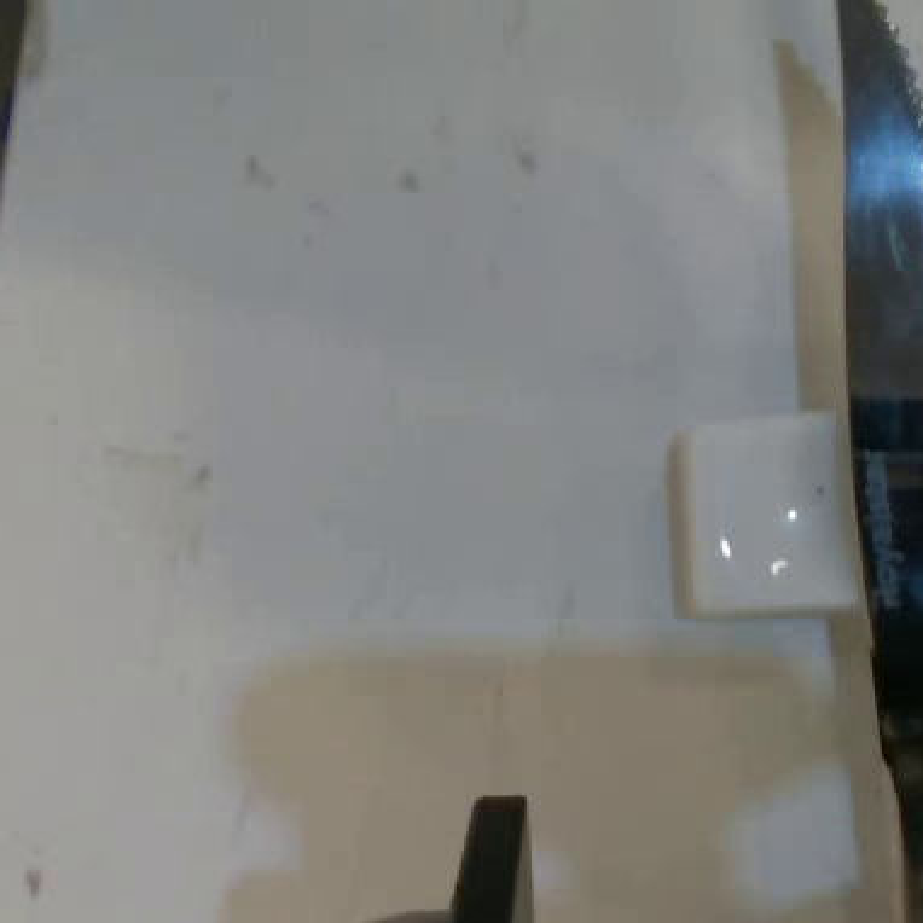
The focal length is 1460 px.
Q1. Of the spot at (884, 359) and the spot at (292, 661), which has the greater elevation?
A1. the spot at (884, 359)

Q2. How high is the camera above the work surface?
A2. 244 millimetres

